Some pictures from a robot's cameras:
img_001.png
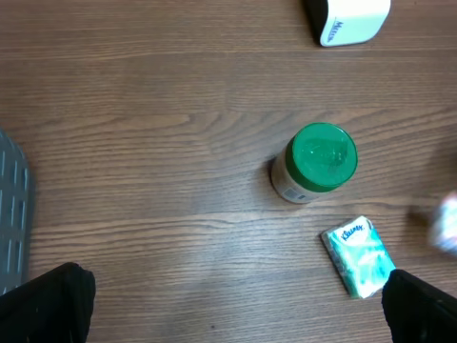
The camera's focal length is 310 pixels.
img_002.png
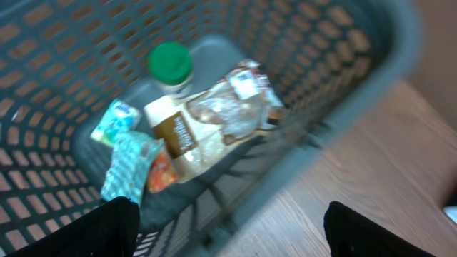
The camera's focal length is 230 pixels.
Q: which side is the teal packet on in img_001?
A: Right
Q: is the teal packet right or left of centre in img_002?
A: Left
